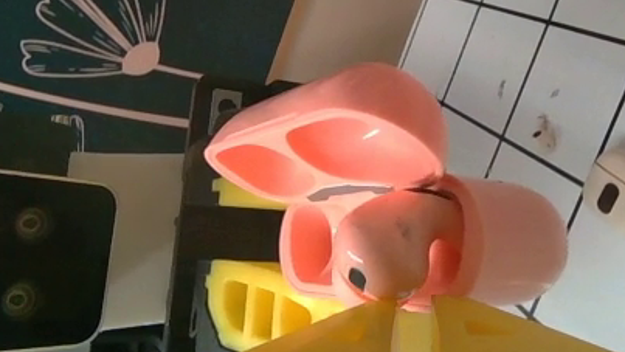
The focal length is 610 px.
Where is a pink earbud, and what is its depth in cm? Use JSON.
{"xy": [380, 247], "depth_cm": 9.5}
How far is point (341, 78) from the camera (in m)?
0.09
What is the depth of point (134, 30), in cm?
62.7
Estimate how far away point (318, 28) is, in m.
0.71
